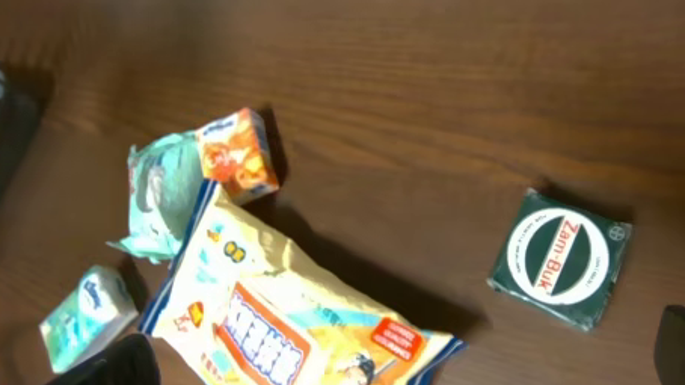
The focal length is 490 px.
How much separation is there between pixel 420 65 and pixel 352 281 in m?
0.17

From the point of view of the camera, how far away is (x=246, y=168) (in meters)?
0.39

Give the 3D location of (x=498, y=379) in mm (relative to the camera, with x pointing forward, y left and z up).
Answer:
(285, -93, -112)

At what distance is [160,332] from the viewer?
38.2 centimetres

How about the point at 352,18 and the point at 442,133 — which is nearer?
the point at 442,133

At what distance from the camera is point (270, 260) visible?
1.092ft

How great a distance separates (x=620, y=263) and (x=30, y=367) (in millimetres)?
487

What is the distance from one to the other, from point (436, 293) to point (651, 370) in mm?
235

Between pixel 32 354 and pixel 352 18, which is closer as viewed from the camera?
pixel 352 18

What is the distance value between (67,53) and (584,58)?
567mm

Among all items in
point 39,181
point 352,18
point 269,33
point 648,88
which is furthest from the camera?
point 39,181

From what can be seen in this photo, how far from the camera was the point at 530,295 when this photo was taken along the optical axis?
27.0 cm

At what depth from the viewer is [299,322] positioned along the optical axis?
0.30 metres

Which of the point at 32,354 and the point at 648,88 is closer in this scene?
the point at 648,88

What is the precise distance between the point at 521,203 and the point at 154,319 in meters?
0.28

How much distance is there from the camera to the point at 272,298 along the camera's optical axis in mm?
316

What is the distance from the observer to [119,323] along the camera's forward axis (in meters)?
0.41

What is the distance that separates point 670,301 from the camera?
25.6 cm

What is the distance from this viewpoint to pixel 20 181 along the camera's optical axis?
0.56 m

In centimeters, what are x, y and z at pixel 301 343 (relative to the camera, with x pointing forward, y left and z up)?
(29.6, 2.4, -9.0)

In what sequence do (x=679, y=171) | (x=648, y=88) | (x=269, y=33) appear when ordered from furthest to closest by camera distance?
(x=269, y=33) → (x=648, y=88) → (x=679, y=171)

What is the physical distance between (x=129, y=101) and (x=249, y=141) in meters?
0.20

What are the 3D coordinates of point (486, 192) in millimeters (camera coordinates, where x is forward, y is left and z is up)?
(324, -98, 0)
